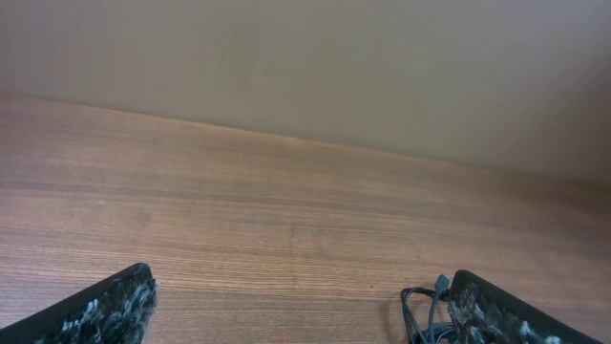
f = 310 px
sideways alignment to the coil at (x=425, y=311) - Right: 12.5 centimeters.
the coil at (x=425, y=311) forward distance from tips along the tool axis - 15.5 centimeters.
